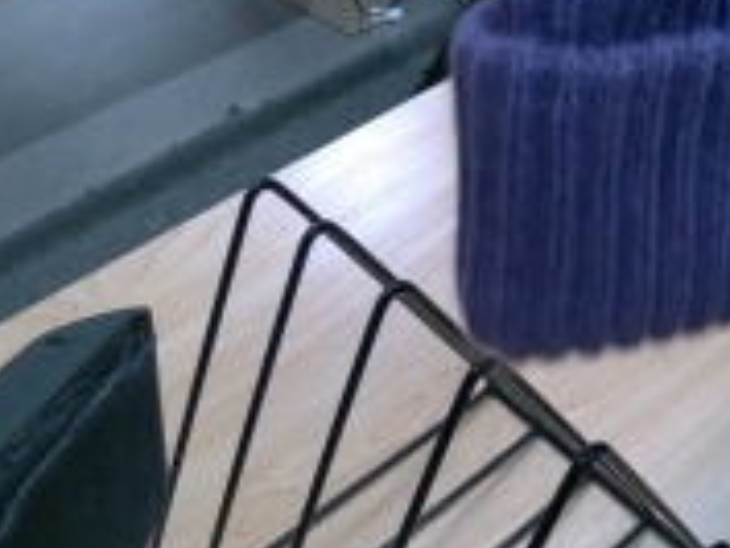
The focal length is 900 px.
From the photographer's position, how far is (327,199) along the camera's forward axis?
1.693 feet

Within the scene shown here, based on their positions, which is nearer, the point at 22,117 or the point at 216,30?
the point at 22,117

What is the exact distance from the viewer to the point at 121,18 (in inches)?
73.50

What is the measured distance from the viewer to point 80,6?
191.6 cm

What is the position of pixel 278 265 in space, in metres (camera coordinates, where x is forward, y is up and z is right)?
(0.480, 0.004, -0.045)

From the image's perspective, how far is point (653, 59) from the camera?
0.437ft

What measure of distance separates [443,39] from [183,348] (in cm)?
144.7

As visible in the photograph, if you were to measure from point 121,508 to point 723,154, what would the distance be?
0.104 m

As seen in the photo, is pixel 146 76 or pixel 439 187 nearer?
pixel 439 187

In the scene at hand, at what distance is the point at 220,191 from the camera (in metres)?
1.453

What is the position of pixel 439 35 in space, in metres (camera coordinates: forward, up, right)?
(1.768, 0.471, 0.149)

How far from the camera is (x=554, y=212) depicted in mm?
143

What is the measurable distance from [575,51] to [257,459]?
29.4 cm

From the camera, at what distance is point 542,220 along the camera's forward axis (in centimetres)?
14.4

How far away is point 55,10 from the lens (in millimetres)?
1913

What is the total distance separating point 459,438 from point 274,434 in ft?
0.271

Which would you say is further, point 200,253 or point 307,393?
point 200,253

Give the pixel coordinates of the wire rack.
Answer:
(439, 529)
